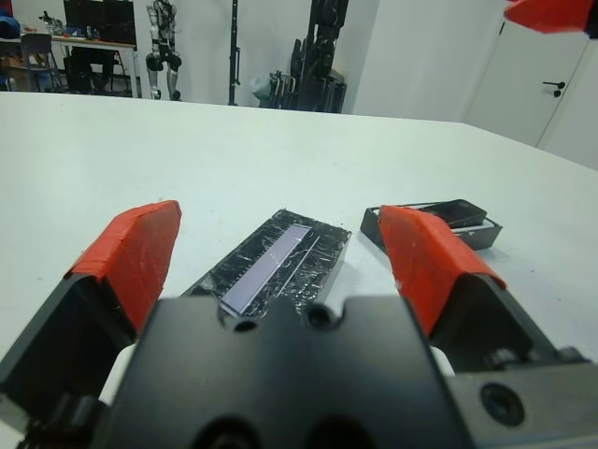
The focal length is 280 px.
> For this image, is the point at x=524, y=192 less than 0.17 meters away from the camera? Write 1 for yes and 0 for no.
0
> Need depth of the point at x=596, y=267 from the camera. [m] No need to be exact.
around 0.25 meters
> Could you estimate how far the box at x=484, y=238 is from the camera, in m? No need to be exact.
around 0.23 meters
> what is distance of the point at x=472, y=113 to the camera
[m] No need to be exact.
around 2.59 meters
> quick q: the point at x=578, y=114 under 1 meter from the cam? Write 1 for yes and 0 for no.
0
